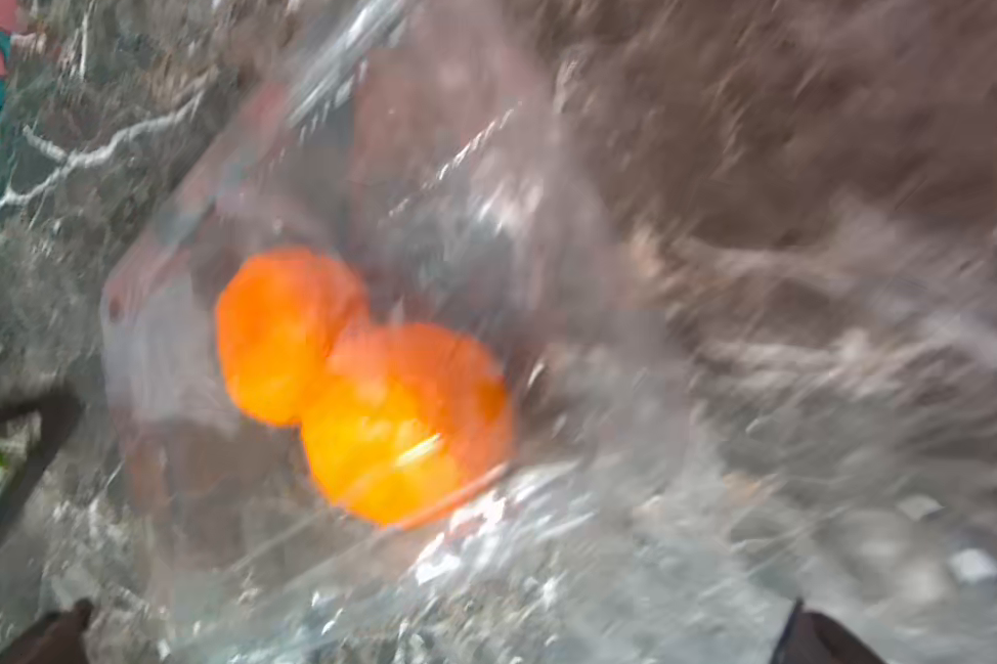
How far must I translate sideways so my jaws align with the orange located at x=405, y=426 in metres?
Left by 0.007 meters
What is the forward (approach-axis) distance from the jaw tips to the orange located at x=405, y=426 in metres?
Roughly 0.078 meters
